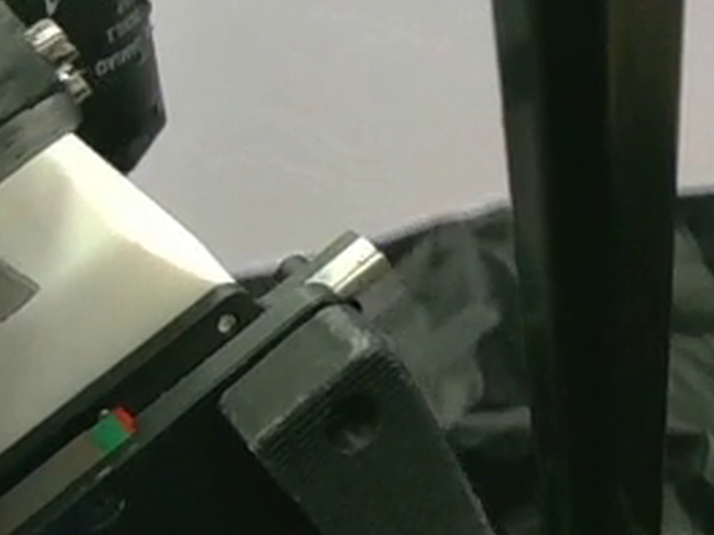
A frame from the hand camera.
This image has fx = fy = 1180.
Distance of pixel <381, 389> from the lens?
About 16.7 centimeters.
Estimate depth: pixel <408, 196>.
Pixel <408, 196> sits about 76.9 centimeters away.
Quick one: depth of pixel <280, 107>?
The depth is 72.4 centimeters.
